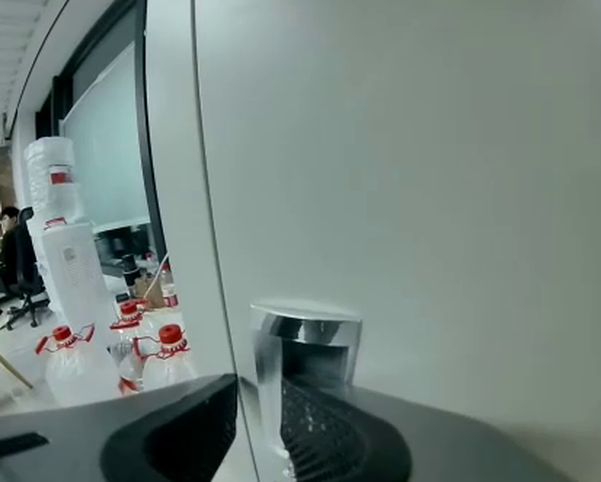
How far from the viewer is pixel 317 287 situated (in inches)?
3.29

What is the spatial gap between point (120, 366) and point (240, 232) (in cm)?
95.9

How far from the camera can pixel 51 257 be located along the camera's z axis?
0.61 meters

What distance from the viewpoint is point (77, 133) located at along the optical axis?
1.22m

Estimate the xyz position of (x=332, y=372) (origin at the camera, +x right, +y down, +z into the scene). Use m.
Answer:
(0.015, 0.054, 0.084)

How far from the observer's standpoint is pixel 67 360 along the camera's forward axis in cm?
39.7

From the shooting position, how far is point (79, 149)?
1.25m

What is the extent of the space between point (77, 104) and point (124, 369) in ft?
7.23

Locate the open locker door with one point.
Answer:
[453, 150]

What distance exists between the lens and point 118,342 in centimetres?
58.9

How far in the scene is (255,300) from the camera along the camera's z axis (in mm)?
92

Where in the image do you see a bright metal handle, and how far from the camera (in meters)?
[304,341], 0.084 meters

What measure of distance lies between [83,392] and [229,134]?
3.049 ft

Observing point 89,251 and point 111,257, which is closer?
point 89,251

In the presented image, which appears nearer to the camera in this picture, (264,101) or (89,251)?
(264,101)

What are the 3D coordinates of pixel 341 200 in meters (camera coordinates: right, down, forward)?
(0.014, -0.014, 0.076)

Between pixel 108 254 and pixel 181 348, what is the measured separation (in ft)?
6.55

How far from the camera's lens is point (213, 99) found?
0.08 m

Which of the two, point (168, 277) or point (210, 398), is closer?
point (210, 398)
